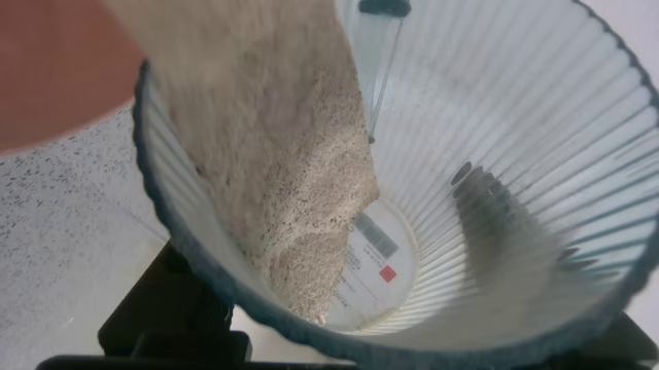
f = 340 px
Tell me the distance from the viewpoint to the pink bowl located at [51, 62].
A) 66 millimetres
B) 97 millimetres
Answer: B) 97 millimetres
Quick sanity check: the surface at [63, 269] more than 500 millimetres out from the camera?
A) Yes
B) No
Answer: B) No
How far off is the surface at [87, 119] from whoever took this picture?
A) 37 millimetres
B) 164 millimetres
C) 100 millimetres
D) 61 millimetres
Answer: C) 100 millimetres
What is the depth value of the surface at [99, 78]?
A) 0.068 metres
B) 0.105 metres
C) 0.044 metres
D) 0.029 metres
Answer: B) 0.105 metres
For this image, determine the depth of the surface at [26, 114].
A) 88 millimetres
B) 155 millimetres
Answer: A) 88 millimetres
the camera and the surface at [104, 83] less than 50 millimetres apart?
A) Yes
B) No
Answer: B) No
